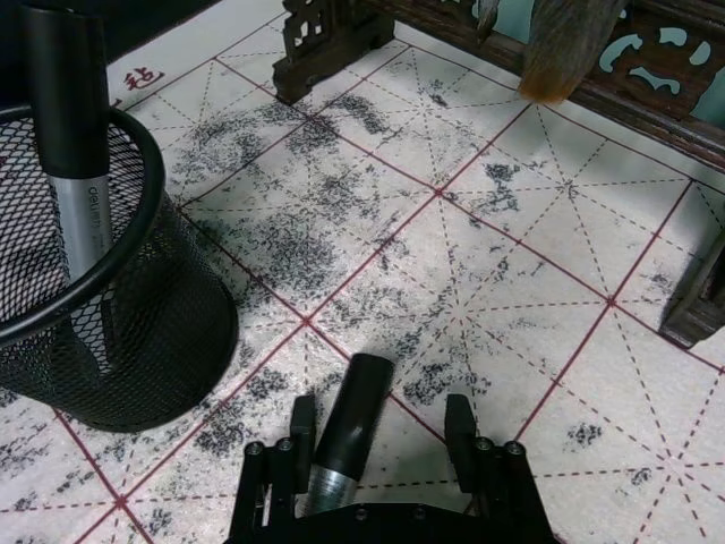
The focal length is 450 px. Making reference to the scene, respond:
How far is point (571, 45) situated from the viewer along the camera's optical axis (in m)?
0.166

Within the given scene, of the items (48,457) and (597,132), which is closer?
(48,457)

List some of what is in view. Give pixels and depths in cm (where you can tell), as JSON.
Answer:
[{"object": "pen holder", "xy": [126, 339], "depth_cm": 13.7}, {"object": "water-based marker", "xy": [350, 424]}]

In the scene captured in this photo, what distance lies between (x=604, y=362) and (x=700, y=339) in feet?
0.131

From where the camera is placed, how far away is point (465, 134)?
26.5 cm

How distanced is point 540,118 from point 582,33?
0.375 ft

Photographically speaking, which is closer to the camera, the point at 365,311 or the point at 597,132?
the point at 365,311

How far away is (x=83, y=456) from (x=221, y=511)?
0.063 m

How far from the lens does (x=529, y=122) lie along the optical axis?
26.9 cm

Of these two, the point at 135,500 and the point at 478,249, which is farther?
the point at 478,249

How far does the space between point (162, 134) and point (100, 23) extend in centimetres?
16.3

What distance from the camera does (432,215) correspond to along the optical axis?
235 mm

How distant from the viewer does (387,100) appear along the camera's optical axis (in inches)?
11.13

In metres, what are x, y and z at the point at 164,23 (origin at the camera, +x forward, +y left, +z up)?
(0.333, 0.147, 0.188)

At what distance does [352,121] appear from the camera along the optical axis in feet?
0.898

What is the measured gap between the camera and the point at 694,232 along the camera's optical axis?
8.86 inches

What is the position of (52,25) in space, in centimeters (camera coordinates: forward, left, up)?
(11.2, 7.7, 6.2)

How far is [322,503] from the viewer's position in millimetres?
156
